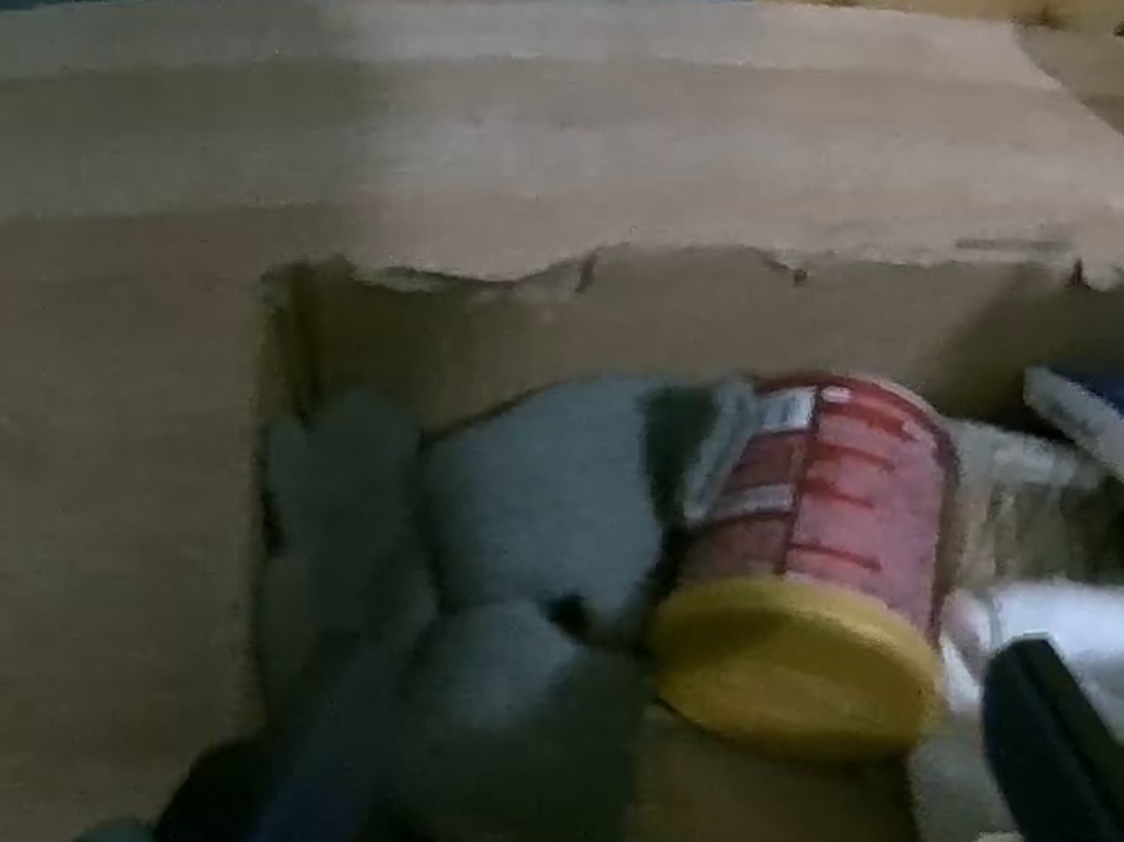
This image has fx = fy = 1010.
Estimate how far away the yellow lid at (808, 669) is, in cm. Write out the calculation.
Real size ≈ 5.3 cm
Edge pixels: (649, 641), (937, 692)
Size in pixels = √((937 − 649)² + (692 − 641)²) = 292 px
Distance = focal length × real size ÷ size in pixels = 1010 × 5.3 ÷ 292 = 18.3 cm
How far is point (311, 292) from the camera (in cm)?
18.3
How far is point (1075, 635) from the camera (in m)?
0.170
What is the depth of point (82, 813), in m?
0.165
